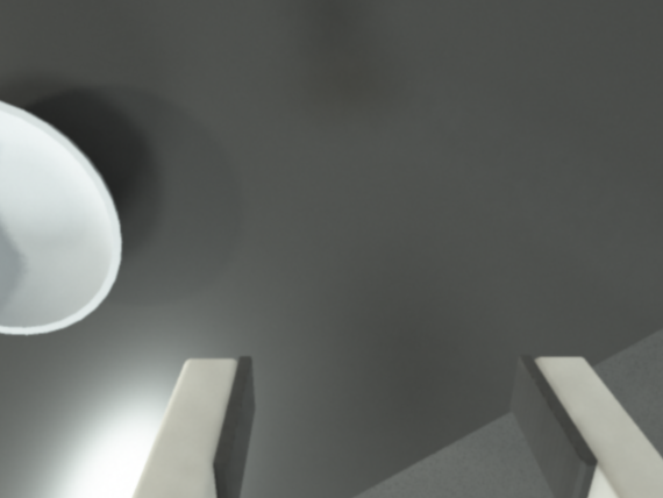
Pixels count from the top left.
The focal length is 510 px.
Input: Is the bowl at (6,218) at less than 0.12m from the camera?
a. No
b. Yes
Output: a. No
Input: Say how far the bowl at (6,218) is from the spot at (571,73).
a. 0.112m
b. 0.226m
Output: b. 0.226m
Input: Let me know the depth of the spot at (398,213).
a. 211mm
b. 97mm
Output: a. 211mm
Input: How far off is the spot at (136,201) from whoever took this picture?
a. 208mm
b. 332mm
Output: a. 208mm
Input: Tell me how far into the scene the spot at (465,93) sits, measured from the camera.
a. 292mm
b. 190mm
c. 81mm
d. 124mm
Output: b. 190mm
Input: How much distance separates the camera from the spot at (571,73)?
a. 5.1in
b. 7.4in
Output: b. 7.4in
